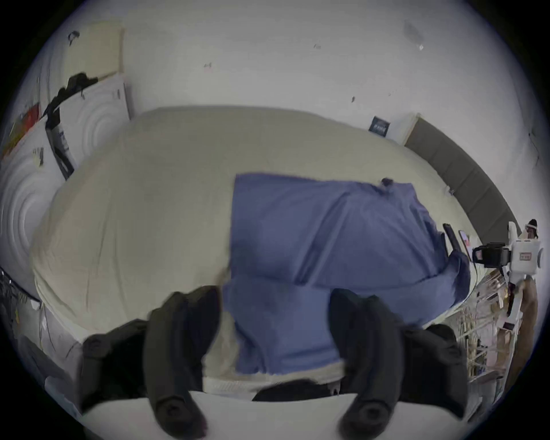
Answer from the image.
Need depth of the spot at pixel (341, 178) from the camera. I need it in centimeters.
The depth is 44.0 centimeters.
farther from camera: the spot at pixel (304, 202) or the spot at pixel (204, 117)?
The spot at pixel (204, 117) lies farther out.
For this photo, is the spot at pixel (260, 153) or the spot at pixel (160, 192) closer to the camera?
the spot at pixel (160, 192)
Given the spot at pixel (206, 227) and the spot at pixel (207, 190), return the one closer to the camera.
That would be the spot at pixel (206, 227).
